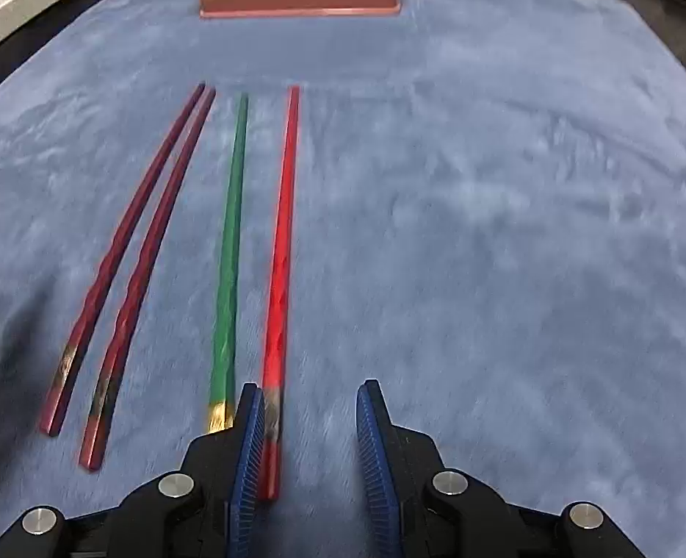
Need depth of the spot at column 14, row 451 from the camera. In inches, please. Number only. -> 5.6
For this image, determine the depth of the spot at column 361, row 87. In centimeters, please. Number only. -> 27.4
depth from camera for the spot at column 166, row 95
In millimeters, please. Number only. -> 280
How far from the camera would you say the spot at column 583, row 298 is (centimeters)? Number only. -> 18.0
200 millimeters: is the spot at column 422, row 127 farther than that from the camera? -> yes
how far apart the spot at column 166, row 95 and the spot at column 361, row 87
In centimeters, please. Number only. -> 13.4
